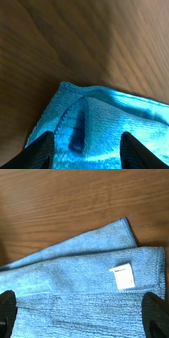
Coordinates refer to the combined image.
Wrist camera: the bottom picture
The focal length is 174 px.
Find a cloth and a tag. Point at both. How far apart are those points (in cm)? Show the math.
Cloth: at (79, 285), depth ≈ 23.0 cm
Tag: at (122, 276), depth ≈ 19.8 cm
Offset across the image ≈ 5.3 cm
Depth offset = 23.0 − 19.8 = 3.2 cm
Distance = √(offset across the image² + depth offset²) = √(5.3² + 3.2²) = 6.2 cm
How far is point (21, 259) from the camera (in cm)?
30.6
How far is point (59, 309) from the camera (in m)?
0.24
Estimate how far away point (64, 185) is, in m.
0.29
